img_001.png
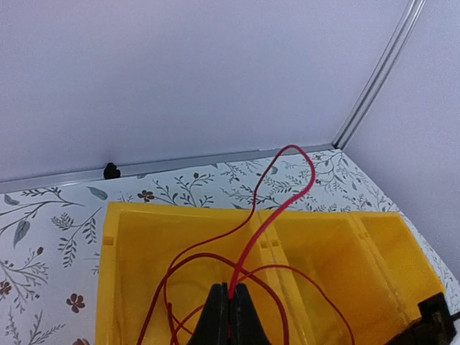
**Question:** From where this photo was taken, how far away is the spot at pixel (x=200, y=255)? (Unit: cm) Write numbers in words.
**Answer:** Nineteen centimetres.

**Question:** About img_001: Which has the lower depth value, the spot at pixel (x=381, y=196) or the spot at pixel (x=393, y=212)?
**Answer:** The spot at pixel (x=393, y=212).

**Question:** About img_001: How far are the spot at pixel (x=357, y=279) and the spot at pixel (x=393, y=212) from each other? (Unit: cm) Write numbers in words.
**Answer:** Fourteen centimetres.

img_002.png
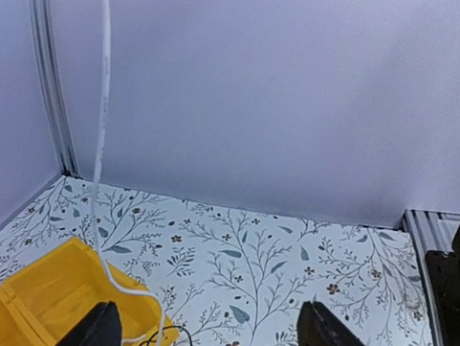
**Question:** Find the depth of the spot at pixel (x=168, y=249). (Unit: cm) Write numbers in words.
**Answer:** Forty-eight centimetres.

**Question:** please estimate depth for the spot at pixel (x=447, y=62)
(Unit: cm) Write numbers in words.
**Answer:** Forty-two centimetres.

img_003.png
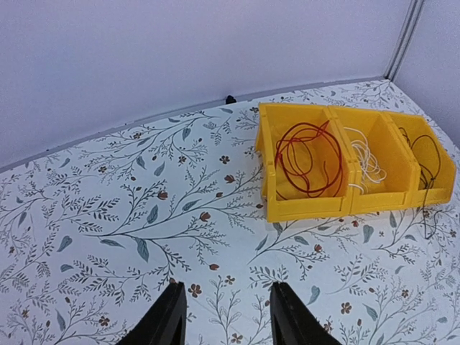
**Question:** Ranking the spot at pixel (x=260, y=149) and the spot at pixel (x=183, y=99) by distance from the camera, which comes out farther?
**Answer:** The spot at pixel (x=183, y=99).

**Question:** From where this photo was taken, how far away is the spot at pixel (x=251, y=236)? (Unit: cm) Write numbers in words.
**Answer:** Thirty-three centimetres.

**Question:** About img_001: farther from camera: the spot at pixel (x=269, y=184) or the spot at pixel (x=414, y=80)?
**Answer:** The spot at pixel (x=414, y=80).

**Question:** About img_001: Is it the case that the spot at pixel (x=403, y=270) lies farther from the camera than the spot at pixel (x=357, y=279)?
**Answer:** Yep.

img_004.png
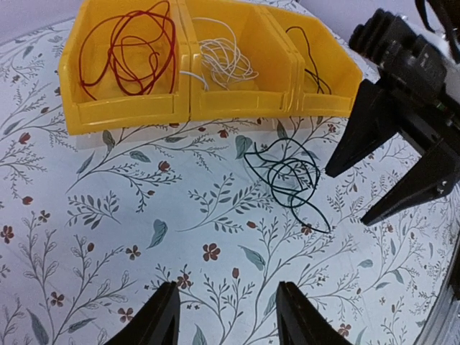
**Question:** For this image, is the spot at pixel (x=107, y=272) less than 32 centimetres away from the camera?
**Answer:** Yep.

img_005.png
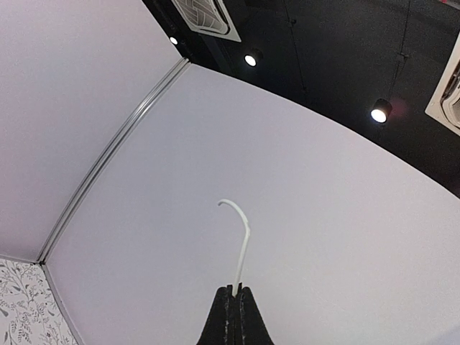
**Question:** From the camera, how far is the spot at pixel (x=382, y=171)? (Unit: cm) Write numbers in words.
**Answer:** Forty-six centimetres.

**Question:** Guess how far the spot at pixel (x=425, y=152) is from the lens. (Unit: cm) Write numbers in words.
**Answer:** Two hundred seventy-one centimetres.

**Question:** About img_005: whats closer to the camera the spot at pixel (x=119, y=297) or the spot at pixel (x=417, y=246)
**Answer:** The spot at pixel (x=417, y=246).

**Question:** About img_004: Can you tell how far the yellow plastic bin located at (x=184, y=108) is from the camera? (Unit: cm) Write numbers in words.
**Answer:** Twenty-three centimetres.

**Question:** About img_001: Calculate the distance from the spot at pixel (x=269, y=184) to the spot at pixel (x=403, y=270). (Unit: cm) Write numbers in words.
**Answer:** Twenty-four centimetres.

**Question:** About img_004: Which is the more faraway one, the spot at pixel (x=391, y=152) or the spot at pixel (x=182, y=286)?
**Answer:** The spot at pixel (x=391, y=152).

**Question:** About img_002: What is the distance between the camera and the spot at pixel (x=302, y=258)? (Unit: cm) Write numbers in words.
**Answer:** Forty-seven centimetres.

